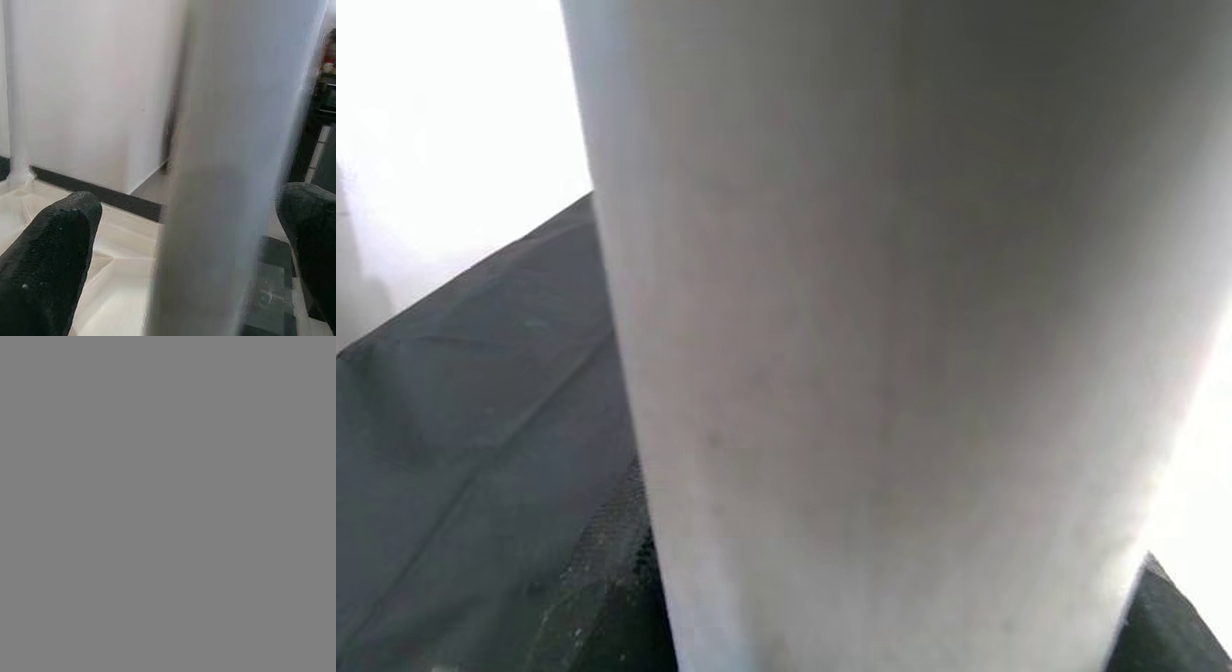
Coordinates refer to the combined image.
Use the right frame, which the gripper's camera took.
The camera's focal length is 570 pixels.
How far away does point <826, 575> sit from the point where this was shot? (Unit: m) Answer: 0.061 metres
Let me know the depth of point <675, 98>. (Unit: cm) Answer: 4.9 centimetres
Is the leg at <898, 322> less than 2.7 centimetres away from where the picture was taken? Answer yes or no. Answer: No
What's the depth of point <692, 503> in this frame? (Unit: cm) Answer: 6.3 centimetres
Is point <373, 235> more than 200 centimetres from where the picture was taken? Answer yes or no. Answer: No
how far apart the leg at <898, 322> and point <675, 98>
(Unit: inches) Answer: 1.1 inches
